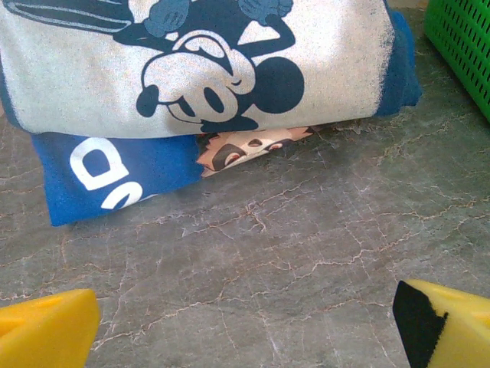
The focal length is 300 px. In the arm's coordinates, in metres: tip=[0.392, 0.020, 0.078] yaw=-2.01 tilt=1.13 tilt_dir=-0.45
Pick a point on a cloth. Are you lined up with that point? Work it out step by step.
Cloth: pixel (164, 68)
Going straight down, the gripper lands at: (245, 342)
Error right in the image ≈ -0.035 m
Error up in the image ≈ 0.094 m
Image right, in the arm's axes = (cos(yaw), sin(yaw)) = (cos(-2.01), sin(-2.01)) = (-0.425, -0.905)
Image up, in the arm's axes = (-sin(yaw), cos(yaw)) = (0.905, -0.425)
Move = error right × image right + error up × image up = -0.035 × (-0.425, -0.905) + 0.094 × (0.905, -0.425) = (0.100, -0.008) m
New position = tip + move = (0.392, 0.020) + (0.100, -0.008) = (0.492, 0.012) m
Distance to move = √(0.100² + (-0.008)²) = 0.100 m
Lined up (within 0.02 m)? 0.100 ≥ 0.02, so no
